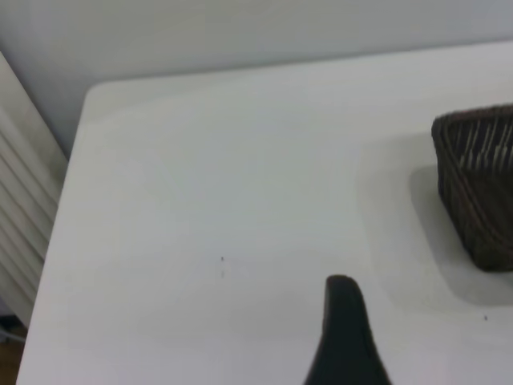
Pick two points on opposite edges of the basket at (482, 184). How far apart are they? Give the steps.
Real size ≈ 17.4 cm
Opposite edges: (472, 110), (472, 258)
Apparent size = 258 - 110 = 148 px
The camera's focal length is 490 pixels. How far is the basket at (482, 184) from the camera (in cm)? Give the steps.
Distance = focal length * real size / apparent size = 490 * 17.4 / 148 = 57.6 cm
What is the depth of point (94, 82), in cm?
82.3
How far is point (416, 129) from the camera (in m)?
0.69
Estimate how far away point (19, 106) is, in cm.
79.0
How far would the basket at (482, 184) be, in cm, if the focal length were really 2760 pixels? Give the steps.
Distance = focal length * real size / apparent size = 2760 * 17.4 / 148 = 324.5 cm
